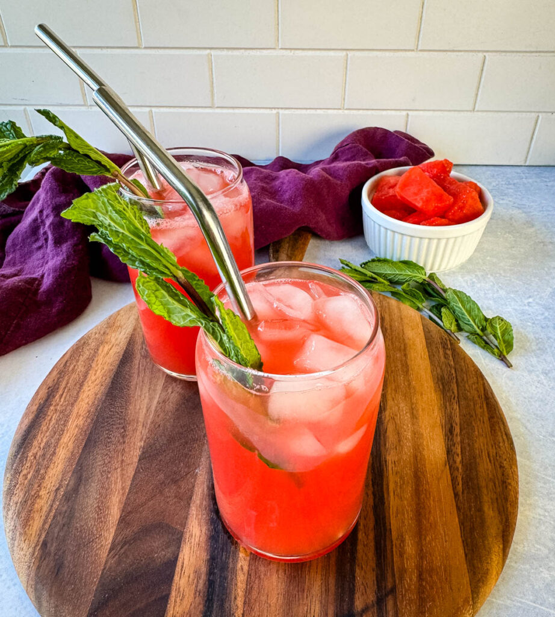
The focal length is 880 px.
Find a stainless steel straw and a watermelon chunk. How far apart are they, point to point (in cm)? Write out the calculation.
Stainless steel straw: at (160, 164), depth ~ 34.6 cm
Watermelon chunk: at (422, 193), depth ~ 60.9 cm
Gap across the image ~ 14.8 cm
Depth gap = 60.9 - 34.6 = 26.3 cm
Distance = sqrt(gap across the image**2 + depth gap**2) = sqrt(14.8**2 + 26.3**2) = 30.2 cm
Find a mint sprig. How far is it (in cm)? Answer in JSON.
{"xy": [159, 268], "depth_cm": 33.9}
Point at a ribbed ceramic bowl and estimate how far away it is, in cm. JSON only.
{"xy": [422, 236], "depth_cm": 61.0}
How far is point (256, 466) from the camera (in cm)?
37.1
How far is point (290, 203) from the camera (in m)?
0.646
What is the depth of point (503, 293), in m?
0.613
